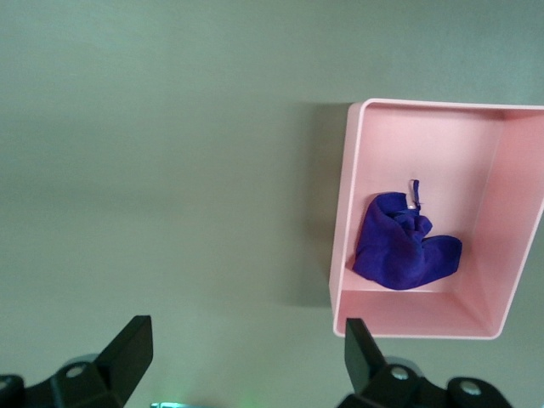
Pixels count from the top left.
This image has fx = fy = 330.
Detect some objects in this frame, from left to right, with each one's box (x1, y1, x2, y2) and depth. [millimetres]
pink plastic bin: [330, 99, 544, 339], 480 mm
blue drawstring pouch: [354, 180, 462, 290], 489 mm

